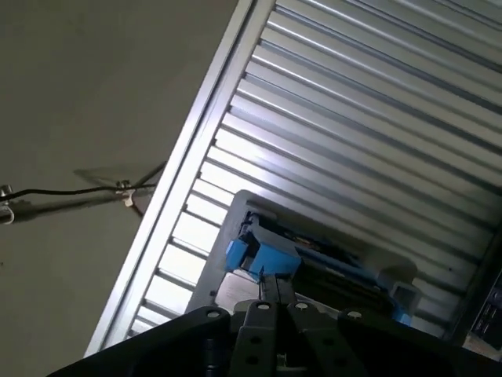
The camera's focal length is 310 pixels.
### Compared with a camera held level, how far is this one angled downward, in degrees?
88

